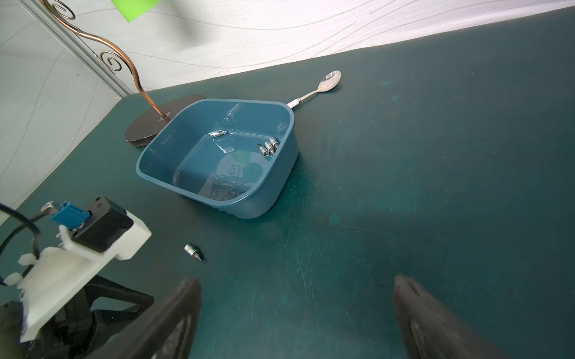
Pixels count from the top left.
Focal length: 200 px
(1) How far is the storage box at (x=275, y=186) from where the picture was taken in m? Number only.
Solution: 0.268
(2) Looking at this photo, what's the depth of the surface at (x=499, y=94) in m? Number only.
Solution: 0.289
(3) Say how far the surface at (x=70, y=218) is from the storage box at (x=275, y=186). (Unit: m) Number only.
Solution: 0.188
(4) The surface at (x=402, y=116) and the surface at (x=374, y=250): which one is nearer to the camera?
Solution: surface at (x=374, y=250)
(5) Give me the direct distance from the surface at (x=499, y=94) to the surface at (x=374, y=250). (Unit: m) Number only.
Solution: 0.288
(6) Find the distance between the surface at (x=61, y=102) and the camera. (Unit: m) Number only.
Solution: 0.553
